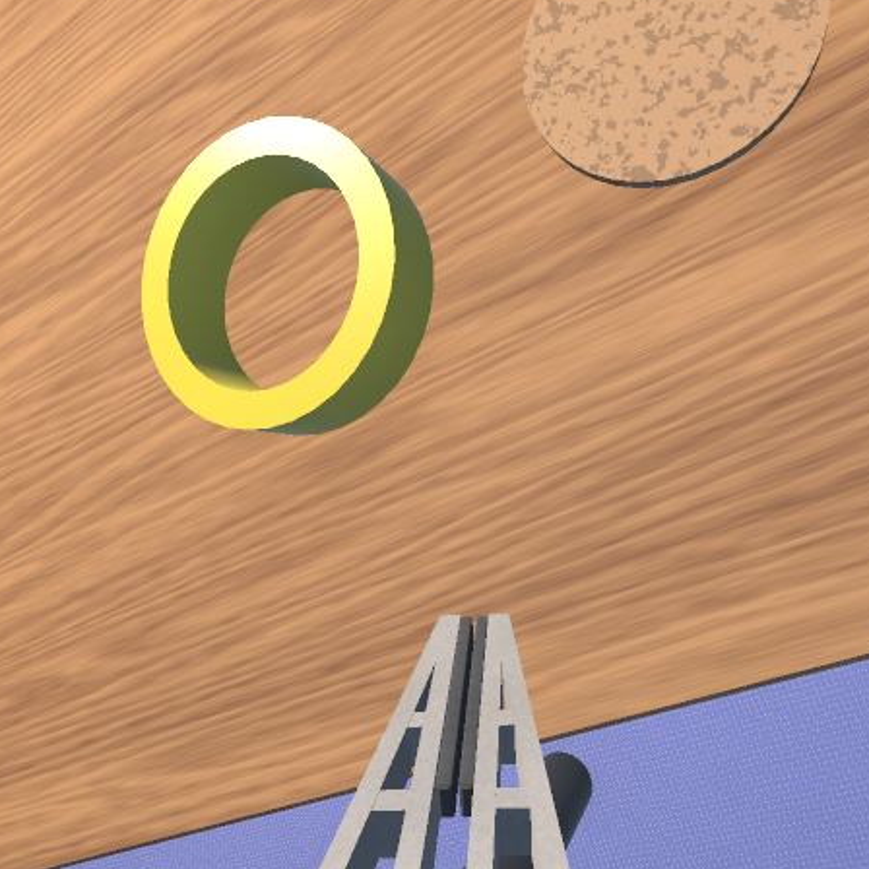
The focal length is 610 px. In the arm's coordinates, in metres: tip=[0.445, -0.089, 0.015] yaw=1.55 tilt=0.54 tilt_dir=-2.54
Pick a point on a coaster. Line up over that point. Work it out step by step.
Coaster: at (674, 41)
Spot straight below the gripper: (573, 575)
Gap right in the picture ≈ 0.035 m
Gap up in the picture ≈ 0.152 m
Picture right, in the arm's axes = (cos(yaw), sin(yaw)) = (cos(1.55), sin(1.55)) = (0.021, 1.000)
Picture up, in the arm's axes = (-sin(yaw), cos(yaw)) = (-1.000, 0.021)
Move = gap right * picture right + gap up * picture up = 0.035 * (0.021, 1.000) + 0.152 * (-1.000, 0.021) = (-0.151, 0.038) m
Goal = tip + move = (0.445, -0.089) + (-0.151, 0.038) = (0.294, -0.051) m
Distance to move = sqrt((-0.151)^2 + 0.038^2) = 0.156 m
Already lined up (within 0.02 m)? 0.156 >= 0.02, so no
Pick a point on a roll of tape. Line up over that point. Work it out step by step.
Roll of tape: at (212, 245)
Spot straight below the gripper: (573, 575)
Gap right in the picture ≈ -0.127 m
Gap up in the picture ≈ 0.115 m
Picture right, in the arm's axes = (cos(yaw), sin(yaw)) = (cos(1.55), sin(1.55)) = (0.021, 1.000)
Picture up, in the arm's axes = (-sin(yaw), cos(yaw)) = (-1.000, 0.021)
Move = gap right * picture right + gap up * picture up = -0.127 * (0.021, 1.000) + 0.115 * (-1.000, 0.021) = (-0.118, -0.125) m
Goal = tip + move = (0.445, -0.089) + (-0.118, -0.125) = (0.327, -0.214) m
Distance to move = sqrt((-0.118)^2 + (-0.125)^2) = 0.172 m
Already lined up (within 0.02 m)? 0.172 >= 0.02, so no
